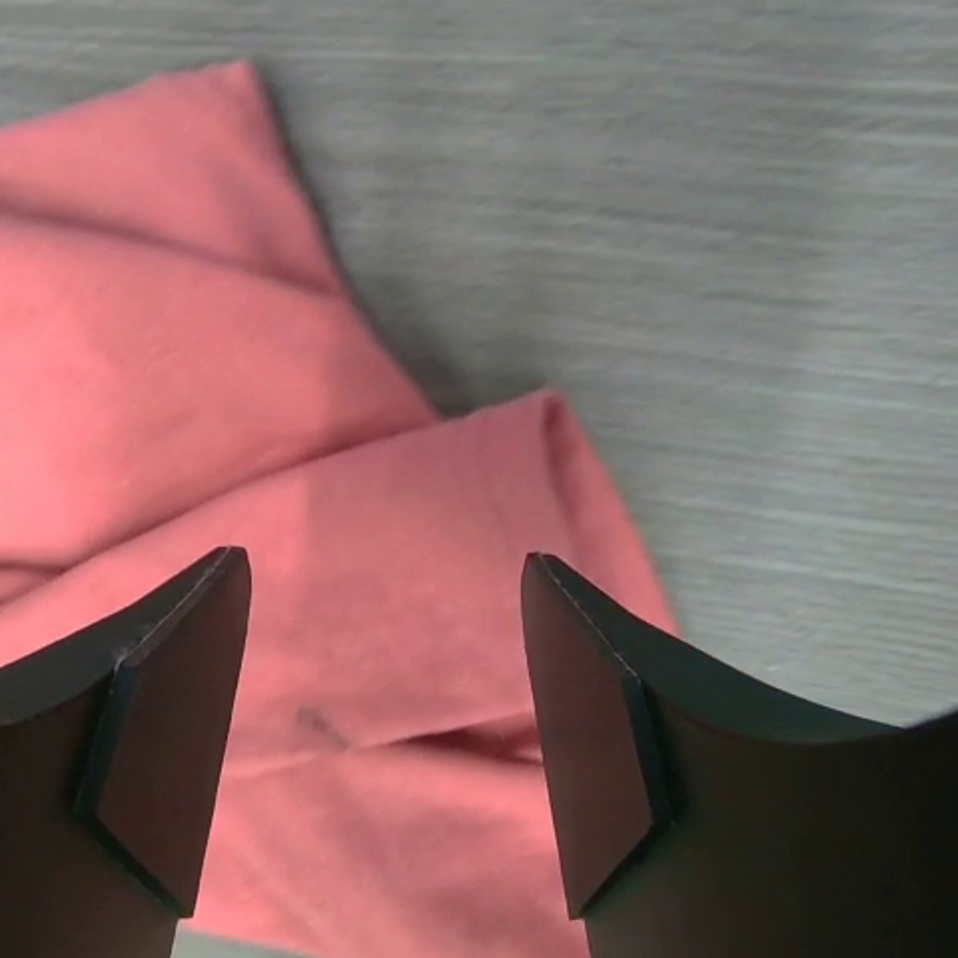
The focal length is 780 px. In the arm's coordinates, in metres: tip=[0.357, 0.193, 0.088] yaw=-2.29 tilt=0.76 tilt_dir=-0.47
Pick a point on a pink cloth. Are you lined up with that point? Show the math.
Pink cloth: at (64, 354)
Where the gripper would land, going straight down: (426, 523)
Offset right in the picture ≈ -0.095 m
Offset up in the picture ≈ 0.042 m
Picture right, in the arm's axes = (cos(yaw), sin(yaw)) = (cos(-2.29), sin(-2.29)) = (-0.659, -0.752)
Picture up, in the arm's axes = (-sin(yaw), cos(yaw)) = (0.752, -0.659)
Move = offset right × picture right + offset up × picture up = -0.095 × (-0.659, -0.752) + 0.042 × (0.752, -0.659) = (0.094, 0.044) m
Target = tip + move = (0.357, 0.193) + (0.094, 0.044) = (0.451, 0.237) m
Length of the move = √(0.094² + 0.044²) = 0.104 m
Lined up (within 0.02 m)? 0.104 ≥ 0.02, so no
